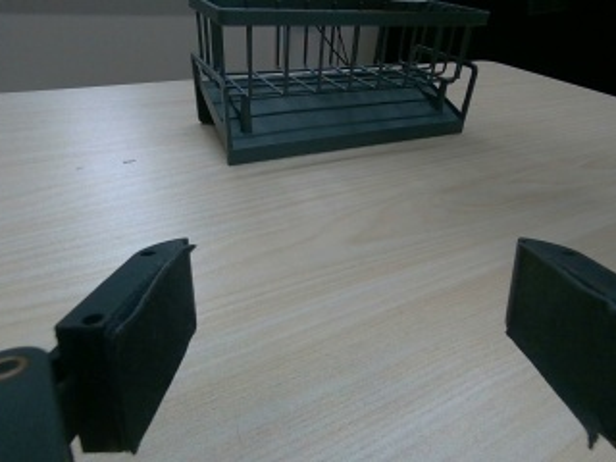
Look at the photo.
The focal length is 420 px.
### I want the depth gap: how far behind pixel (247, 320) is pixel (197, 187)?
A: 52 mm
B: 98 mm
B

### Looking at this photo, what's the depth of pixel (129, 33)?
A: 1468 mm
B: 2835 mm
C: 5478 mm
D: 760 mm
A

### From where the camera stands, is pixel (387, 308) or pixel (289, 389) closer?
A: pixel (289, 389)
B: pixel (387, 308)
A

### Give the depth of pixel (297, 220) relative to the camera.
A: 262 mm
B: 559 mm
A

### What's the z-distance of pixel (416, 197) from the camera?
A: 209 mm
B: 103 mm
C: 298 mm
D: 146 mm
C

